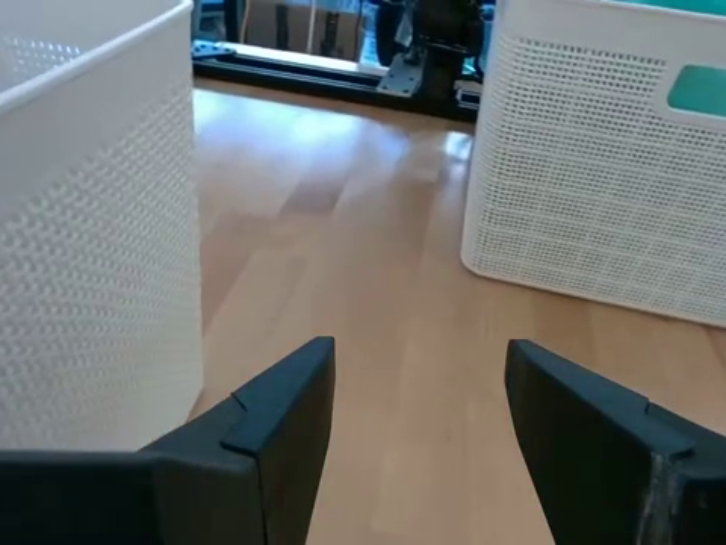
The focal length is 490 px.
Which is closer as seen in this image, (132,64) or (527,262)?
(132,64)

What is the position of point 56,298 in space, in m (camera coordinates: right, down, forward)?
(-0.087, 0.008, 0.138)

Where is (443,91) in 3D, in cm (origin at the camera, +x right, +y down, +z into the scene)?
(11.1, -24.9, 67.5)

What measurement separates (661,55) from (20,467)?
13.04 inches

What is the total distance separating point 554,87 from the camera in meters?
0.294

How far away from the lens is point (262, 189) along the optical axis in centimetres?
50.3

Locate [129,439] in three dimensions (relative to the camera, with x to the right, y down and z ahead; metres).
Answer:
(-0.100, 0.072, 0.208)

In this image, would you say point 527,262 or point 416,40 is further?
point 416,40

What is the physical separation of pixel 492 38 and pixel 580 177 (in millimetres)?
108

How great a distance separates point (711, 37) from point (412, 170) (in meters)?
0.330

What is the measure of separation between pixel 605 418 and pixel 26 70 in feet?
0.841

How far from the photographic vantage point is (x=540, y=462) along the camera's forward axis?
86mm

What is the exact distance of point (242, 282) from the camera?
391 millimetres

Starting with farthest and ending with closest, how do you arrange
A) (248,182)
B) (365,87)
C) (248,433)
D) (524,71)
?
(365,87), (248,182), (524,71), (248,433)

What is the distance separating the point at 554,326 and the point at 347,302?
16.3 centimetres

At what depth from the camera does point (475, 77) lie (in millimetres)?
685

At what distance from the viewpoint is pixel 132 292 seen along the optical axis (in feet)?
0.600

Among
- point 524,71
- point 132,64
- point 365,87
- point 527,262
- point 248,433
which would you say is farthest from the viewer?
point 365,87

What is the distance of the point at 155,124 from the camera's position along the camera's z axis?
0.173 meters

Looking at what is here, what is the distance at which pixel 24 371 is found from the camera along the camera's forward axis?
0.430 ft

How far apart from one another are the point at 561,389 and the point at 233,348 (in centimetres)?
28.8

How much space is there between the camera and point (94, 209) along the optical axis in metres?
0.148
